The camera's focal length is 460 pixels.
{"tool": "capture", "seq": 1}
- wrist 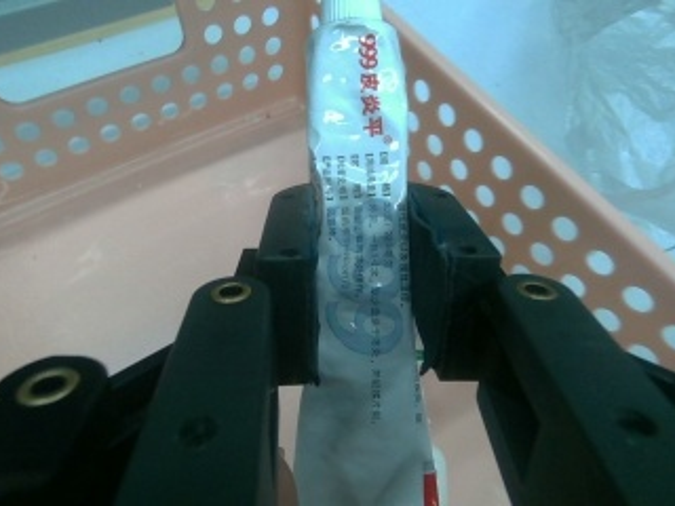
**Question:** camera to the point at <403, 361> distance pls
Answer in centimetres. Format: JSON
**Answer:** {"value_cm": 9.0}

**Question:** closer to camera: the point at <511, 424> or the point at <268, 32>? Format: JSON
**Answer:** {"value": "point at <511, 424>"}

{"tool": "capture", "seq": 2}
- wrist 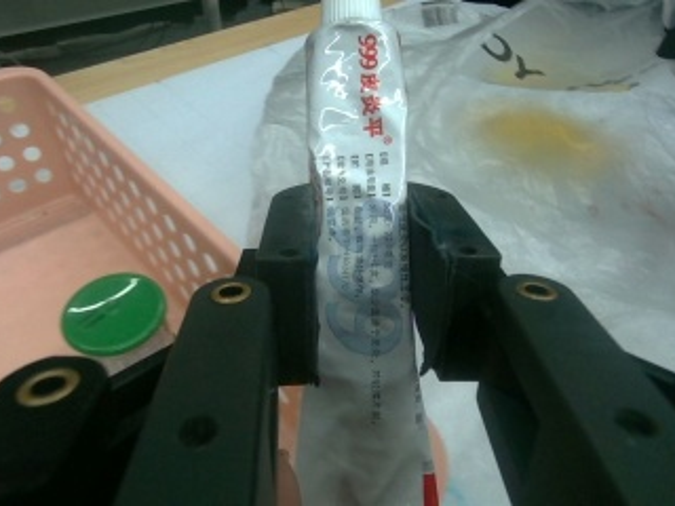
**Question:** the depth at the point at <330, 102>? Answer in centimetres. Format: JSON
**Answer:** {"value_cm": 9.0}

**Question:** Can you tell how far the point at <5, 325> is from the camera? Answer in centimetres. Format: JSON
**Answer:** {"value_cm": 23.3}

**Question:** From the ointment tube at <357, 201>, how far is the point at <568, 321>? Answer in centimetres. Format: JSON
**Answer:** {"value_cm": 4.3}

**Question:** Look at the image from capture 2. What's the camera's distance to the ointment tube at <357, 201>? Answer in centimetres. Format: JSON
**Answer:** {"value_cm": 9.1}

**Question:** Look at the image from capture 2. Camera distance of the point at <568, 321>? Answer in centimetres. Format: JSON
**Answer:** {"value_cm": 6.9}

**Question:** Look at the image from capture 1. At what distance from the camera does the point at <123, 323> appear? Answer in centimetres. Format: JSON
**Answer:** {"value_cm": 19.4}

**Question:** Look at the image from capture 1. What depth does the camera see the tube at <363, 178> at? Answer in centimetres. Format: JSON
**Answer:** {"value_cm": 9.0}

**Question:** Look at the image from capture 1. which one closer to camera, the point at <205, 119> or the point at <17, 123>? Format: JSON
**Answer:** {"value": "point at <17, 123>"}

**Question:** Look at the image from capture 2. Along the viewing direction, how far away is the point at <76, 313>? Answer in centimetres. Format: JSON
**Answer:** {"value_cm": 17.9}

